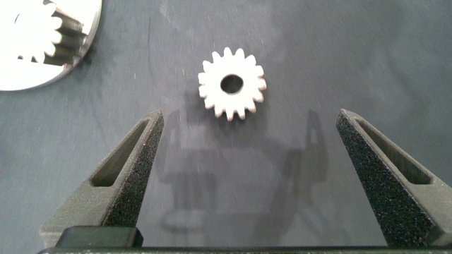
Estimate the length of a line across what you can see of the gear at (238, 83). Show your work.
Actual size ≈ 4.1 cm
Opposite edges: (200, 85), (265, 82)
Size in pixels = √((265 - 200)² + (85 - 82)²) = 65 px
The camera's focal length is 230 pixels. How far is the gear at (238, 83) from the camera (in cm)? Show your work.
Depth = focal length × actual size / size in pixels = 230 × 4.1 / 65 = 14.5 cm
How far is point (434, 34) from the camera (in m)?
0.16
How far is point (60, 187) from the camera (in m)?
0.18
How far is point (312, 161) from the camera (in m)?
0.17
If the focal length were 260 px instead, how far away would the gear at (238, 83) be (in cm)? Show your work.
Depth = focal length × actual size / size in pixels = 260 × 4.1 / 65 = 16.4 cm
